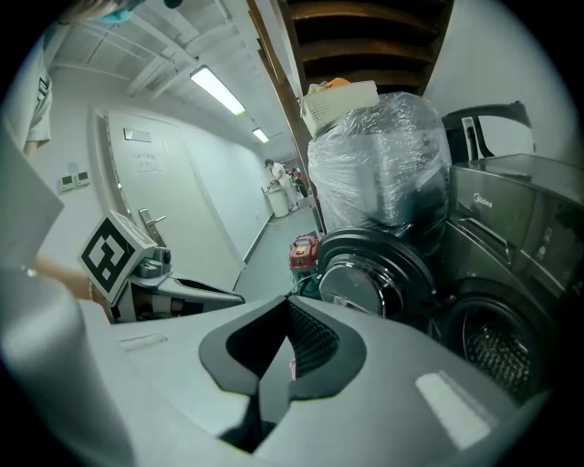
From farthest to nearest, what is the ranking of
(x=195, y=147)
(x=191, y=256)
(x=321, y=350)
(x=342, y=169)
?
1. (x=195, y=147)
2. (x=191, y=256)
3. (x=342, y=169)
4. (x=321, y=350)

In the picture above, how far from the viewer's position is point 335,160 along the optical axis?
465 millimetres

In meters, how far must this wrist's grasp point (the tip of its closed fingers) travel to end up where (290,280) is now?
1.35

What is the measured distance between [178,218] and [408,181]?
4.891 ft

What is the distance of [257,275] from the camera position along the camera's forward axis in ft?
5.30

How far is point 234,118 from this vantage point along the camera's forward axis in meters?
2.27

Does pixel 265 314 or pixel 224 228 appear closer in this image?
pixel 265 314

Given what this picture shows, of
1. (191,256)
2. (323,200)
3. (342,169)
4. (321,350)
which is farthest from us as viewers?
(191,256)

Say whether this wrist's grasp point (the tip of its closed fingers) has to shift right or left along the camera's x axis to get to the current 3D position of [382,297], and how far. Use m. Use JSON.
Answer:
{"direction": "right", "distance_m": 0.260}

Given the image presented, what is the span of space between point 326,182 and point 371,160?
0.26 meters

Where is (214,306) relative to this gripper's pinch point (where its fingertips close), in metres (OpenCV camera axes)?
(-0.074, 0.028, 0.021)

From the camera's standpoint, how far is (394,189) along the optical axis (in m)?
0.37

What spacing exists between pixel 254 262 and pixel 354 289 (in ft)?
5.68

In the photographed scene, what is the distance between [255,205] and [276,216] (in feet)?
3.23

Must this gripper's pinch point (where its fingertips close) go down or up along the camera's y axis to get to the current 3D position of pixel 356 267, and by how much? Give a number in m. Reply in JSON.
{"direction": "down", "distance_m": 0.056}

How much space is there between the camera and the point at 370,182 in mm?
400

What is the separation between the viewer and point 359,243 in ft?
1.24

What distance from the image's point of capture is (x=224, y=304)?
0.442 ft

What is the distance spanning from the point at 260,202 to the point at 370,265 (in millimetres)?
3167

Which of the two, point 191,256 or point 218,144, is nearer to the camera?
point 191,256

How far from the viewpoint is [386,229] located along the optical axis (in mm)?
415

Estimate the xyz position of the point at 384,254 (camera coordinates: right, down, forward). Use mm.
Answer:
(254, 61, 326)

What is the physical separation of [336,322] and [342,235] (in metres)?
0.39

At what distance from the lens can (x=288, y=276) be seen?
143.9 cm

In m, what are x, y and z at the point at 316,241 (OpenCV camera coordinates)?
(0.194, 0.073, 1.009)

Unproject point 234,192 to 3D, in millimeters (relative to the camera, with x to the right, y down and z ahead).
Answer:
(-931, -641, 2157)
